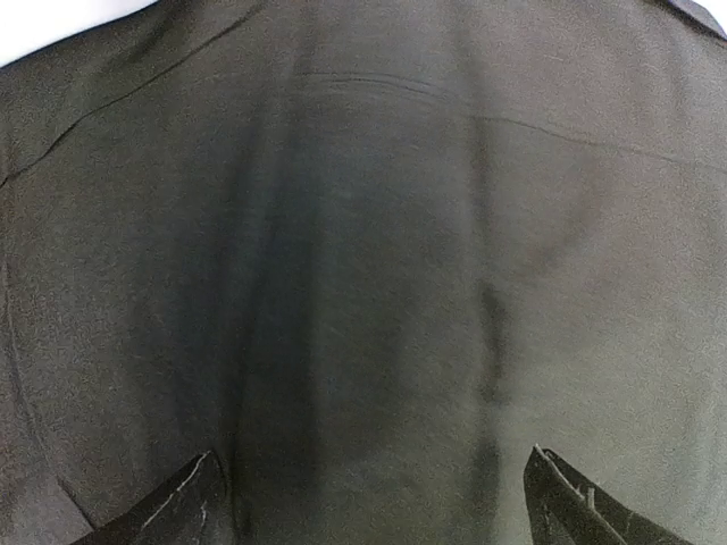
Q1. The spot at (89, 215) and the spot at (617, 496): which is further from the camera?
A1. spot at (617, 496)

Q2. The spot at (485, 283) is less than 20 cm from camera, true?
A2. yep

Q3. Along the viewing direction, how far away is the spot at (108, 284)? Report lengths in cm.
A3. 9.9

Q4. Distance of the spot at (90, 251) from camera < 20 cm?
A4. yep

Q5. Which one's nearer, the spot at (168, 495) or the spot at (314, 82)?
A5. spot at (168, 495)

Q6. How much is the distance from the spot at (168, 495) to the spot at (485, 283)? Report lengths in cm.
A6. 10.7

